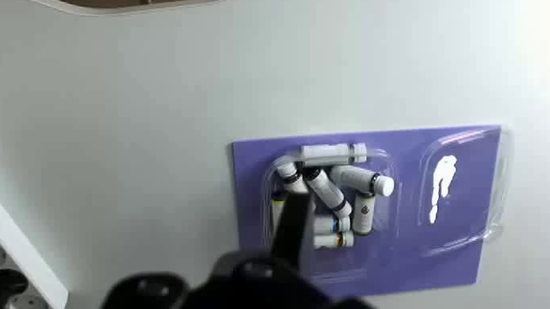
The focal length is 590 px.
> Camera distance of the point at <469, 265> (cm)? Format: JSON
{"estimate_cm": 79.8}
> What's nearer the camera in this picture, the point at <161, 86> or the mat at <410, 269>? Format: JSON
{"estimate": "point at <161, 86>"}
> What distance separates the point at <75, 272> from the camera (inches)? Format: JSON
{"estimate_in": 29.6}
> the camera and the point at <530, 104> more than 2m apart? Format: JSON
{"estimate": false}
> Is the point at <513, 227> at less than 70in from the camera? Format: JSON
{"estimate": true}
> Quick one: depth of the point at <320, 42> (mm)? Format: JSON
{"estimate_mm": 617}
